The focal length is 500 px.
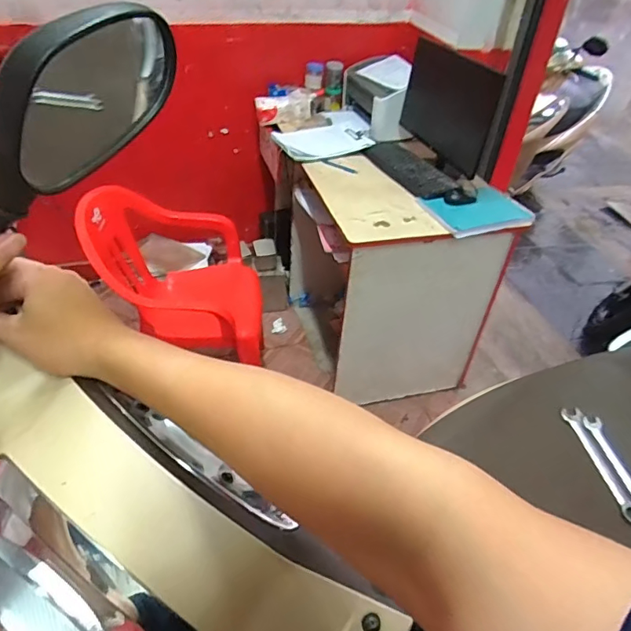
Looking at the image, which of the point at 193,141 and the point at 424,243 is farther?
the point at 193,141

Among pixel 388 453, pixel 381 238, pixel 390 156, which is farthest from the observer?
pixel 390 156

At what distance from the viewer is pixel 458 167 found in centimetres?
165.4

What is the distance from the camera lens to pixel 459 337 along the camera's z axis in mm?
1709

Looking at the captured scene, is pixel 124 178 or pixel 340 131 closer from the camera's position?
pixel 340 131

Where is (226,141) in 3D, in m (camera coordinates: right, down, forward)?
(-0.396, -0.773, 2.210)

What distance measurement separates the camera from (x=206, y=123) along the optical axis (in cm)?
217.8

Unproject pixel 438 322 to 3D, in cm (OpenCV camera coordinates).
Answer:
(41.7, 2.5, 168.5)

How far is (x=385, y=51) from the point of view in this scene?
221.0 cm

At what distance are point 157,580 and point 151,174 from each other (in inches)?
86.45

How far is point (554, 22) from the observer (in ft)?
6.659

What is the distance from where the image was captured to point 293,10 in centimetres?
201.1

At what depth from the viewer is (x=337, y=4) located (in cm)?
205.5

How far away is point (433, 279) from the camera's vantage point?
62.03 inches

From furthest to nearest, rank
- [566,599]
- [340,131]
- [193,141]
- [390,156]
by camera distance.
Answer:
[193,141] > [340,131] > [390,156] > [566,599]

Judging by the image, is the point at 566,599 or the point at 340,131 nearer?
the point at 566,599

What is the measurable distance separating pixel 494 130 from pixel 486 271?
3.266ft

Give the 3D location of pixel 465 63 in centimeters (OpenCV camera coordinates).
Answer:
(45.6, -76.3, 150.7)

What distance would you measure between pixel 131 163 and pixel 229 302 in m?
0.986

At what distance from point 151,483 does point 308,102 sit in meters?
2.000

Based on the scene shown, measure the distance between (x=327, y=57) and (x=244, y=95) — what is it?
398 mm

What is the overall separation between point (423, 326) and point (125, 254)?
100.2 centimetres

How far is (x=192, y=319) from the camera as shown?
1536mm
